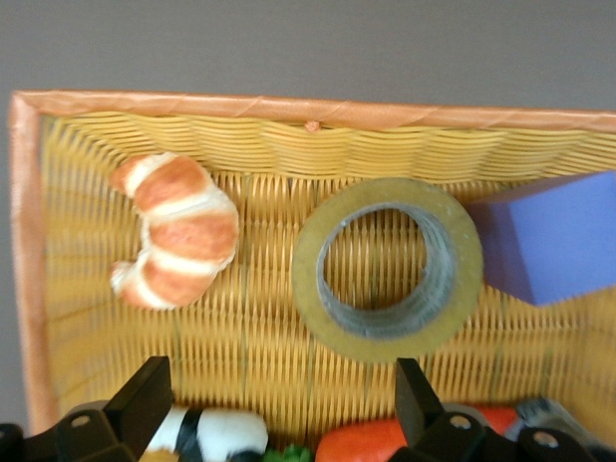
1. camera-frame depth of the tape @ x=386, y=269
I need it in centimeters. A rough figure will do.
The depth is 28 centimeters.
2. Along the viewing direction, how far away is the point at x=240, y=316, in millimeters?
The camera is 277 millimeters from the point at x=240, y=316.
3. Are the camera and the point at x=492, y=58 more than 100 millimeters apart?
yes
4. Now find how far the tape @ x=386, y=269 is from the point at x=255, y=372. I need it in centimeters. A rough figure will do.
It comes to 12 centimeters.
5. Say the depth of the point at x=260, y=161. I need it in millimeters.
Roughly 253 millimeters from the viewpoint.
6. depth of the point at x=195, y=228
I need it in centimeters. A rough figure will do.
Maybe 22 centimeters.
